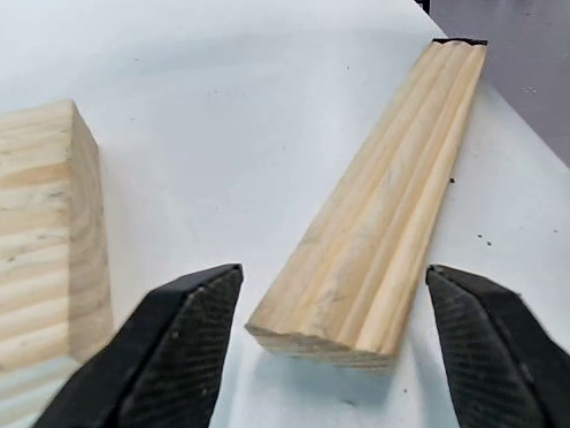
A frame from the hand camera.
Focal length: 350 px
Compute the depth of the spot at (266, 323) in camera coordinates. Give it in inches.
~3.6 inches

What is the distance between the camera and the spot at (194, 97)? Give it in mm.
~242 millimeters

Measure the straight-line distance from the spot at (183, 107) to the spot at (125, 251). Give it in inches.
~4.7 inches

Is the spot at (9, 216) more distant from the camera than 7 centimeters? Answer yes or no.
Yes

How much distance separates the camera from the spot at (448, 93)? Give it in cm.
~17.7 centimeters

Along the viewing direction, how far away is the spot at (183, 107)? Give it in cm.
~23.3 centimeters

